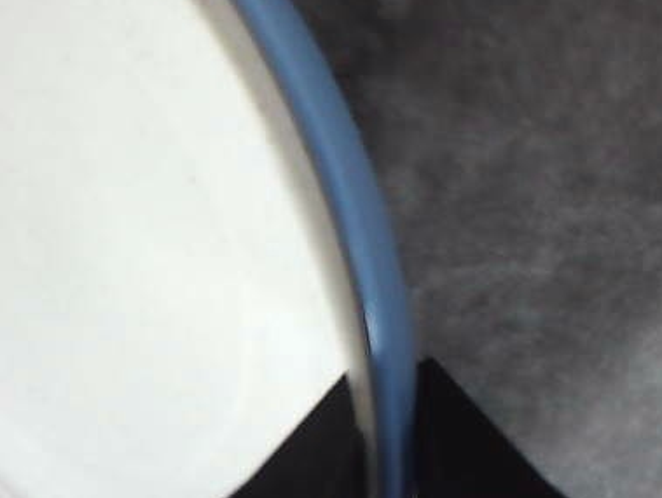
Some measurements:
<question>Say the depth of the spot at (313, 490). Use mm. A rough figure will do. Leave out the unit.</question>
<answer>86</answer>
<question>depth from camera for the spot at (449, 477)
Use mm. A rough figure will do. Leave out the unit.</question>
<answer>89</answer>
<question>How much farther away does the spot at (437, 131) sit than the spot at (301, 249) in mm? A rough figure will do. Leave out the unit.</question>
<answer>24</answer>
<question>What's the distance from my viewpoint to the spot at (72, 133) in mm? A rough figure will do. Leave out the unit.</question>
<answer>167</answer>
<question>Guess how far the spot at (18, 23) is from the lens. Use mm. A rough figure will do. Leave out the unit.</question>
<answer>160</answer>
